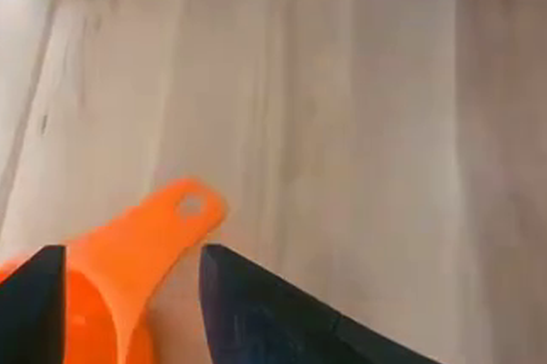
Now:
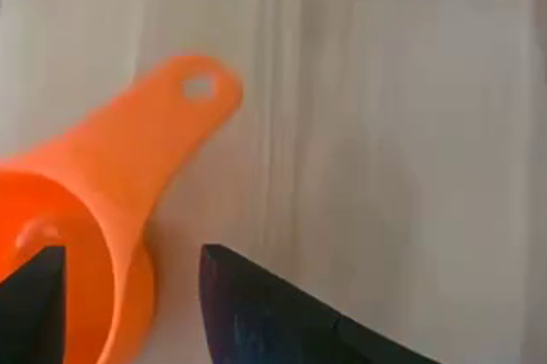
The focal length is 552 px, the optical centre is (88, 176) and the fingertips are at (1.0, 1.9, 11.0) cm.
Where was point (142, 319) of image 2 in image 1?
out of view
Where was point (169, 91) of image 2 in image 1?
[169, 205]
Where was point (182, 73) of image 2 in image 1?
[180, 193]
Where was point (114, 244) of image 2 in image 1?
[119, 319]
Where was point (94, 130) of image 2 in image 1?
[110, 235]
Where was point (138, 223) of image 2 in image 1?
[140, 303]
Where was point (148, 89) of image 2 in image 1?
[153, 203]
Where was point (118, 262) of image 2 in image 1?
[121, 333]
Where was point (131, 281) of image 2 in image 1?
[133, 350]
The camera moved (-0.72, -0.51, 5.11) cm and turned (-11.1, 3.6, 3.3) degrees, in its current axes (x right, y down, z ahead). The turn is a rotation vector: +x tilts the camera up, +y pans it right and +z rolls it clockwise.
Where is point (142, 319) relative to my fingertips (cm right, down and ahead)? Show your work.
Same point in image 1: out of view, so can't triangulate
Depth by eye ≈ 19.5 cm
Right of the camera = (x − centre x) × depth ÷ focal length = (142 − 88) × 19.5 ÷ 552 = 1.9 cm
Down from the camera = (y − centre y) × depth ÷ focal length = (319 − 176) × 19.5 ÷ 552 = 5.1 cm
Offset = (right, down, depth) − fingertips = (1.9, 5.1, 19.5) − (1.0, 1.9, 11.0) = (0.9, 3.2, 8.5) cm
Between the fingers? no
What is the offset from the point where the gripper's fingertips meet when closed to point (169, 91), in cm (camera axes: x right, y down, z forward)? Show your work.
Same point in image 1: (169, 205)
Lens distortion: small
Corrected for the turn = (169, 205) rotated by (11.1, -3.6, -3.3) degrees = (133, 94)
Parallax in x = 133 − 169 = -36 px
Pixels from centre = 133 − 88 = 45 px
Depth = (focal length × move right − pixels from centre × move ahead) ÷ parallax = (552 × (-0.72) − 45 × 5.11) ÷ (-36) = (-397.44 − 229.95) ÷ (-36) = -627.39 ÷ (-36) = 17.4 cm
Right of the camera = (x − centre x) × depth ÷ focal length = (169 − 88) × 17.4 ÷ 552 = 2.6 cm
Down from the camera = (y − centre y) × depth ÷ focal length = (91 − 176) × 17.4 ÷ 552 = -2.7 cm
Offset = (right, down, depth) − fingertips = (2.6, -2.7, 17.4) − (1.0, 1.9, 11.0) = (1.6, -4.6, 6.4) cm
Between the fingers? no
